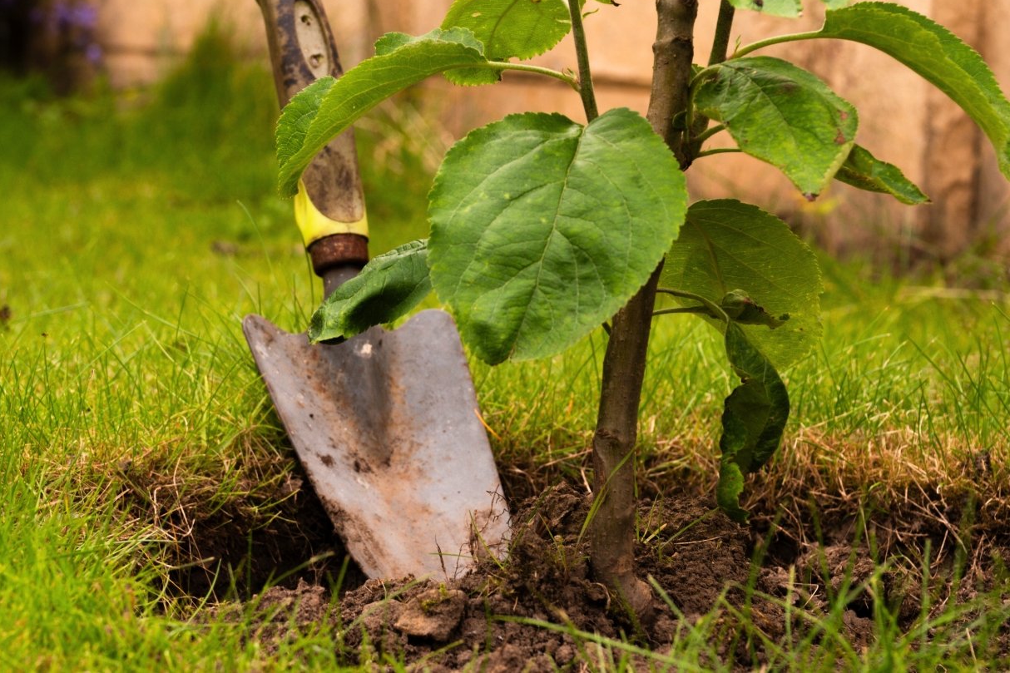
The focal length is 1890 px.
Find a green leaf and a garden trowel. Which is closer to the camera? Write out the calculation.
Green leaf: at (548, 228), depth: about 68.2 cm
Garden trowel: at (371, 380), depth: about 94.1 cm
Comparison: 68.2 < 94.1
Closer: green leaf
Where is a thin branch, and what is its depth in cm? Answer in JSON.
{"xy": [714, 61], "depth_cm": 72.5}
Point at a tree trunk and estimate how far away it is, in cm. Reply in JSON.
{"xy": [637, 323], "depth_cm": 73.3}
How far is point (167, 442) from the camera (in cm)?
86.0
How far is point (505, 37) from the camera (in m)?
0.775
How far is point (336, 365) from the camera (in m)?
0.940
